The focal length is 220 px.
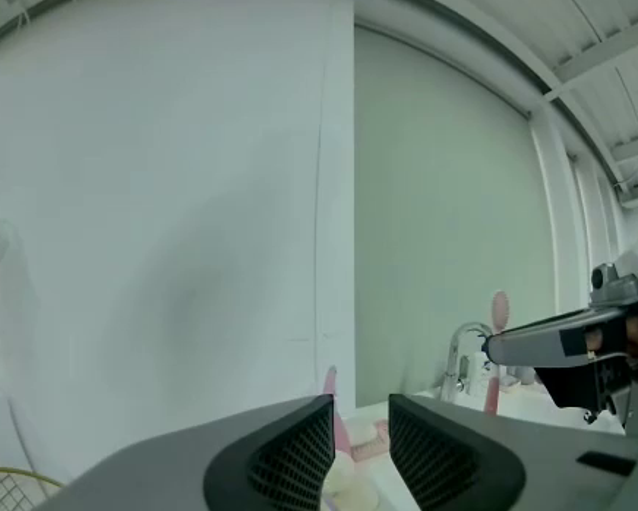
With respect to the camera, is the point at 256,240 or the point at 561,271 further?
the point at 561,271

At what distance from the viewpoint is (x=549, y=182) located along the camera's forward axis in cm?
102.3

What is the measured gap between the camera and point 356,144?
74.6cm

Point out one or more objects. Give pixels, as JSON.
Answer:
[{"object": "cup", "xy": [350, 505]}]

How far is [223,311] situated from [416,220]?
668 millimetres

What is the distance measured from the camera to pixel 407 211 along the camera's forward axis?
2.439 ft

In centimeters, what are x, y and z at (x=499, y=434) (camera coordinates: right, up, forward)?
(5.7, -5.8, 4.2)

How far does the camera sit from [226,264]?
1.564ft

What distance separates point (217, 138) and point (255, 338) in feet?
1.588

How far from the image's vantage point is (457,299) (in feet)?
2.410

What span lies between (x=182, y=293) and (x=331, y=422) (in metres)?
0.467

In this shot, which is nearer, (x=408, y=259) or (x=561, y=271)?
(x=408, y=259)

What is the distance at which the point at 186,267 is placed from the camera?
0.462m

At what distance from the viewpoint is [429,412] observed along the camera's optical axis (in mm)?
69

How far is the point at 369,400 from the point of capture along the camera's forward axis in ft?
1.974

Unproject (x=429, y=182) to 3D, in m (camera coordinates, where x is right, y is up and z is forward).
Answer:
(0.419, 0.301, 0.789)

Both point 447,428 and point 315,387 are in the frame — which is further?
point 315,387

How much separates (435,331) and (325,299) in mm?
479
